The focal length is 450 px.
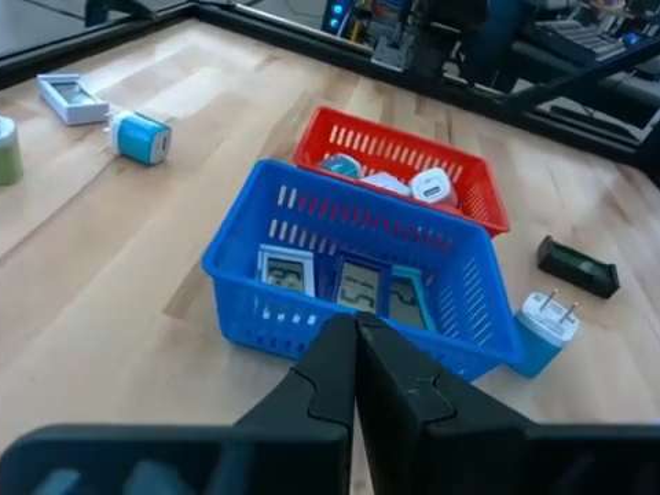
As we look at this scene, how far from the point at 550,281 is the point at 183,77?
1.384 ft

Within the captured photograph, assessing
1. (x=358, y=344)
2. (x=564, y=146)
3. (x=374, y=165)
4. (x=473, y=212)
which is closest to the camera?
(x=358, y=344)

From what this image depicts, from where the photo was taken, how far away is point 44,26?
252.1 cm

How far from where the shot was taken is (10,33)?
7.631 feet

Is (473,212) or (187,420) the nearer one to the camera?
(187,420)

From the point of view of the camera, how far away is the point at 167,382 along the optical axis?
0.685ft

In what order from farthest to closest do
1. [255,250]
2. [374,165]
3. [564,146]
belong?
1. [564,146]
2. [374,165]
3. [255,250]

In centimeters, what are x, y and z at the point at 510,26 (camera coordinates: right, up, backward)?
(35.7, 43.7, -89.3)

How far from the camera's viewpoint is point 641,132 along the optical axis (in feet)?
2.841

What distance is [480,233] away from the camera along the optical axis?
0.283 m

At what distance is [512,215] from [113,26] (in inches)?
19.26

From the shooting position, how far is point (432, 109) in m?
0.639

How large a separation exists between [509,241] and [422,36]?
1.235 ft

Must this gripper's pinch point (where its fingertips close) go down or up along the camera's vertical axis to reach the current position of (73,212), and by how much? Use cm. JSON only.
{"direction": "up", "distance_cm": 4.3}

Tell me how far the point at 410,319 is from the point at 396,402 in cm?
20.7

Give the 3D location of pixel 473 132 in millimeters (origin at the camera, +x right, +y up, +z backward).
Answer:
(193, 155, -609)

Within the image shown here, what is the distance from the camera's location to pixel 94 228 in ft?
0.893

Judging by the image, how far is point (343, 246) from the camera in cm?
29.9

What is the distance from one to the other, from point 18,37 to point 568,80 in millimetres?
2769

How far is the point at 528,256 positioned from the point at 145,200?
318 millimetres

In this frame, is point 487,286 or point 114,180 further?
point 114,180

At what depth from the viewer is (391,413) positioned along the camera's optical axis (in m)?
0.073

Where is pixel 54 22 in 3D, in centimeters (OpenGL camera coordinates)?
(-165.8, 135.2, -259.9)

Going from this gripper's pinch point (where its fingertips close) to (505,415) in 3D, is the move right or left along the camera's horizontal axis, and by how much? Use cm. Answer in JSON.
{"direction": "right", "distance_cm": 1.7}

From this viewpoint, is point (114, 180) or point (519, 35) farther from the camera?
point (519, 35)

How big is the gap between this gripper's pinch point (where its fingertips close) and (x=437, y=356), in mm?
111

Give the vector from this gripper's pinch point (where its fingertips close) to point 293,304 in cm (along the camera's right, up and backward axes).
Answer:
(-2.3, -0.6, -9.2)
